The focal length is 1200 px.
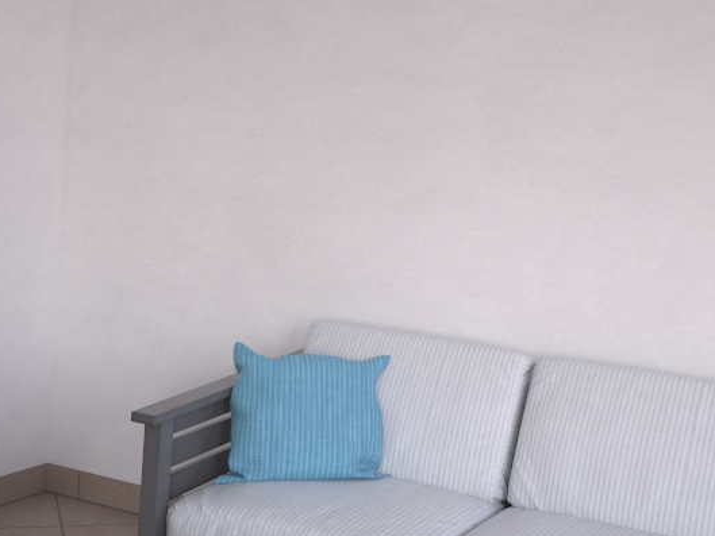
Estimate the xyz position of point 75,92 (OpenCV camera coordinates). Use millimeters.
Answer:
(-920, -574, 3963)

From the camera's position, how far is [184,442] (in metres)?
3.01

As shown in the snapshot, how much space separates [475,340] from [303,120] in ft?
2.74

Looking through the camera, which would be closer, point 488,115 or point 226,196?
point 488,115

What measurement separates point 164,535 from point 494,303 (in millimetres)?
1083

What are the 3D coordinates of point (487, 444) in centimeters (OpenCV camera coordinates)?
(33, 45, 305)

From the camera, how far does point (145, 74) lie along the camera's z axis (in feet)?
12.6

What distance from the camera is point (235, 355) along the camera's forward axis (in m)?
3.11

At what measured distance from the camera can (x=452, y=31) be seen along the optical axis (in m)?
3.33

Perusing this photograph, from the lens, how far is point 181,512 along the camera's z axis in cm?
287

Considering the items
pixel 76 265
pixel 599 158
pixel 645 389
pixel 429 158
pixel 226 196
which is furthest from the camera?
pixel 76 265

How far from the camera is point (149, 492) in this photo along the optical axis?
9.48 feet

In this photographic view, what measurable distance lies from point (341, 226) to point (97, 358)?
1.02m

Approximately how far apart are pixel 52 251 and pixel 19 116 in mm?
469

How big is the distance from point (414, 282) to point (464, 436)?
1.79 ft

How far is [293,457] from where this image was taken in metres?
3.00

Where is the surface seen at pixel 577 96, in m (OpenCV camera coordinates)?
(0.59, -0.46, 3.17)

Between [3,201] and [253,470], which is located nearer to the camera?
[253,470]

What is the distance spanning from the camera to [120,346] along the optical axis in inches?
155

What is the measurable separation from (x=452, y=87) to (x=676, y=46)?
0.63 m

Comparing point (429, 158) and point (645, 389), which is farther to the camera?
point (429, 158)

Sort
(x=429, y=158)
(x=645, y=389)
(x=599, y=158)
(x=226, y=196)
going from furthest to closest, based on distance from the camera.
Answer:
1. (x=226, y=196)
2. (x=429, y=158)
3. (x=599, y=158)
4. (x=645, y=389)

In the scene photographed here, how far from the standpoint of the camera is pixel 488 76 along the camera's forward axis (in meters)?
3.29
